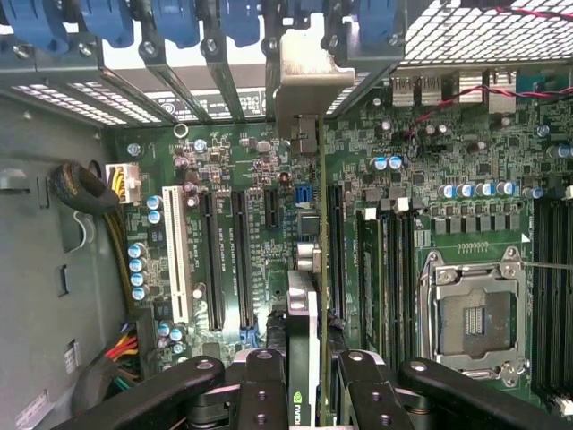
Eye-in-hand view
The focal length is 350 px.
Which one is farther, camera-wise: the motherboard at (225, 179) or the gpu at (303, 313)?
the motherboard
Estimate how far from the lens pixel (439, 387) is. Round it.
0.09 metres
At what distance from the camera does pixel (254, 248) appear? Round it.
0.23 metres
